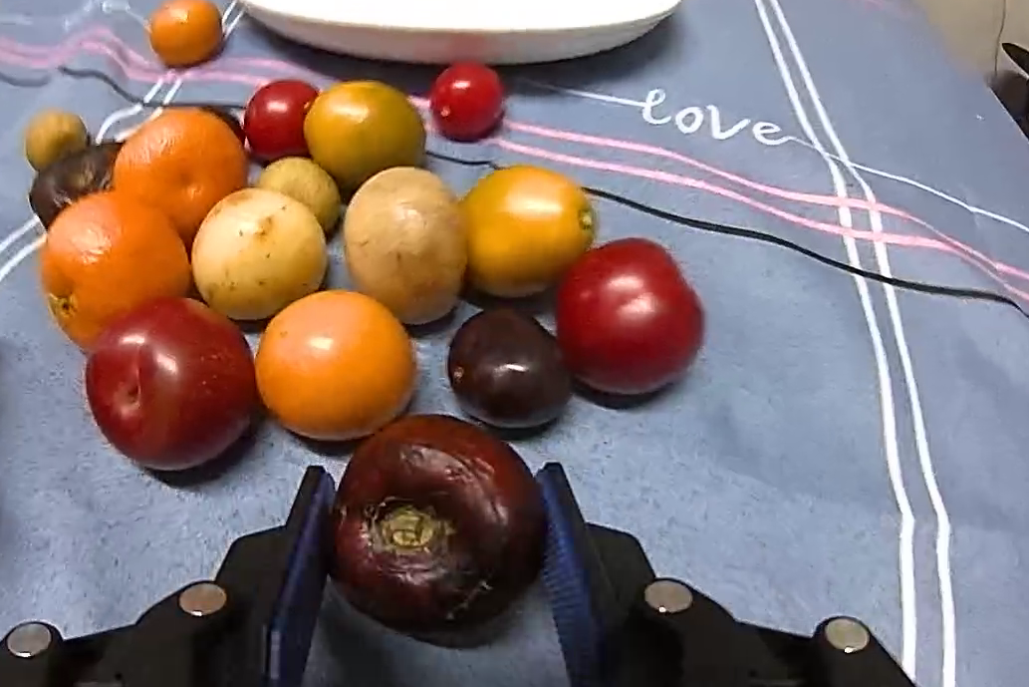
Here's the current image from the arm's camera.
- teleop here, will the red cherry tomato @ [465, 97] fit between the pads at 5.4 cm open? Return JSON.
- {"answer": true}
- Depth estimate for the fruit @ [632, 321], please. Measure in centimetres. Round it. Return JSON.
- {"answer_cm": 14}
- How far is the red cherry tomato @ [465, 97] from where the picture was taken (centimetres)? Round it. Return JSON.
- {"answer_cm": 22}
